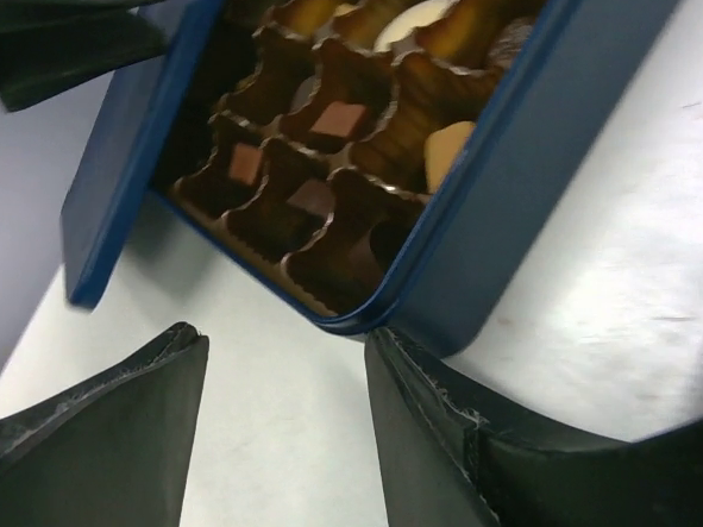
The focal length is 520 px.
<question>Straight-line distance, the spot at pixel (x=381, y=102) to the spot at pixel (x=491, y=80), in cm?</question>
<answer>5.4</answer>
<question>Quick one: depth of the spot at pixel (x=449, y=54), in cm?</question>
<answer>18.1</answer>
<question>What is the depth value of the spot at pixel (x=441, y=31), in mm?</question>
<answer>178</answer>
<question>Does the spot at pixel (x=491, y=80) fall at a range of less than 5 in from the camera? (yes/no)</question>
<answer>no</answer>
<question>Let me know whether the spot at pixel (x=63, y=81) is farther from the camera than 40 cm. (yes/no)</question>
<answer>no</answer>
